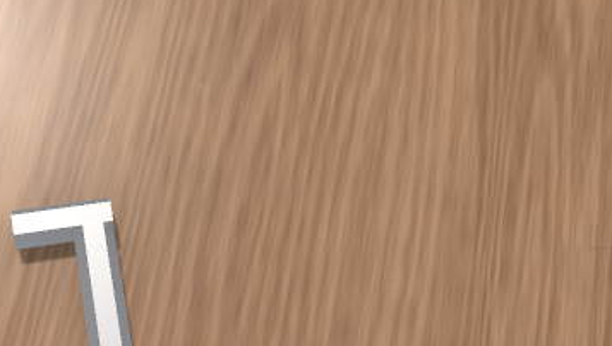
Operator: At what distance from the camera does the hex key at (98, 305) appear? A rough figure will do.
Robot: 19 centimeters
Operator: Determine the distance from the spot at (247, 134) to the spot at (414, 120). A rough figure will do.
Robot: 4 centimeters
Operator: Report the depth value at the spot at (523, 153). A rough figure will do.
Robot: 22 centimeters
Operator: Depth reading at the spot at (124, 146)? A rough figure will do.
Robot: 21 centimeters
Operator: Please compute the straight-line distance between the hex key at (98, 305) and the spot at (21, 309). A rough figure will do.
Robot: 2 centimeters
